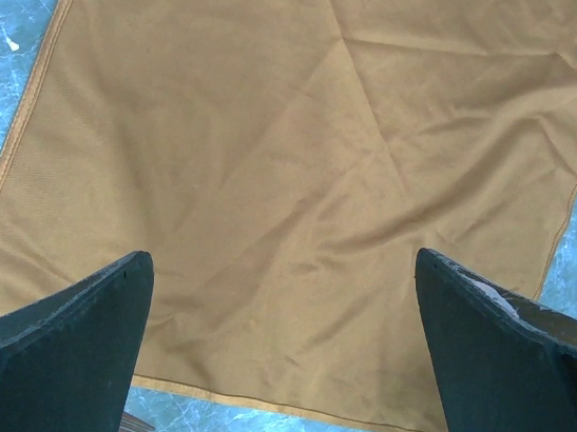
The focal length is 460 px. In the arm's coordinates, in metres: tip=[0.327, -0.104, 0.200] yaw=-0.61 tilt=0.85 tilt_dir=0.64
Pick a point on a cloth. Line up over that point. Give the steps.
Cloth: at (307, 112)
Spot straight below the gripper: (196, 207)
Gap right in the image ≈ 0.085 m
Gap up in the image ≈ 0.070 m
Image right, in the arm's axes = (cos(yaw), sin(yaw)) = (cos(-0.61), sin(-0.61)) = (0.820, -0.573)
Image up, in the arm's axes = (-sin(yaw), cos(yaw)) = (0.573, 0.820)
Move = gap right · image right + gap up · image up = 0.085 · (0.820, -0.573) + 0.070 · (0.573, 0.820) = (0.110, 0.009) m
New position = tip + move = (0.327, -0.104) + (0.110, 0.009) = (0.437, -0.095) m
Length of the move = √(0.110² + 0.009²) = 0.110 m
Lined up to begin with (within 0.02 m)? 0.110 ≥ 0.02, so no
